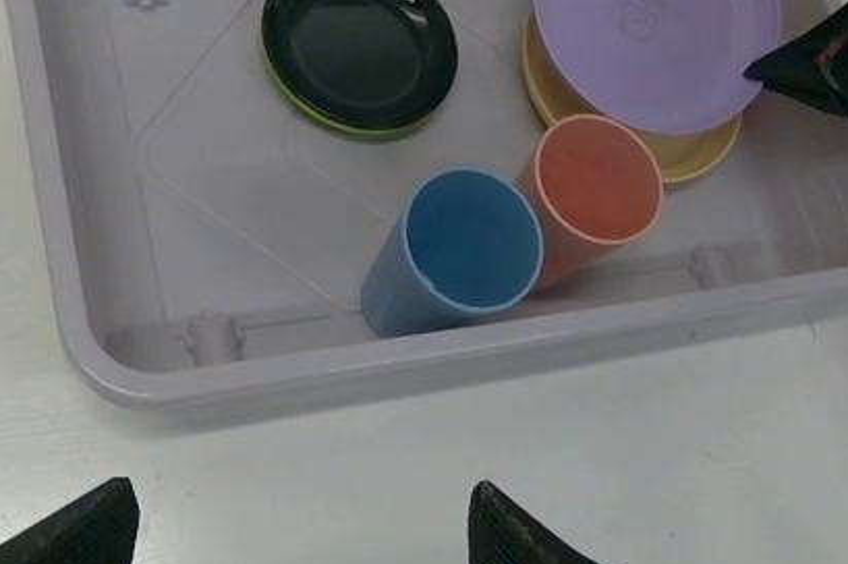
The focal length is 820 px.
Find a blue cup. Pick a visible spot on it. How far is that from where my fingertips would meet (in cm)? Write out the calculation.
Where the fingertips would meet: at (296, 492), depth ≈ 14.9 cm
Blue cup: at (461, 258), depth ≈ 53.6 cm
Forward = object depth − fingertip depth = 53.6 − 14.9 = 38.7 cm
Right of the fingertips ≈ 9.3 cm
Down from the fingertips ≈ -11.1 cm
Distance = √(forward² + right² + down²) = √(38.7² + 9.3² + (-11.1)²) = 41.3 cm
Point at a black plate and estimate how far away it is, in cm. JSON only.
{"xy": [355, 32], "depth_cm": 61.5}
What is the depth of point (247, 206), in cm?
57.3
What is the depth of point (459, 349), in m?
0.466
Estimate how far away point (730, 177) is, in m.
0.681
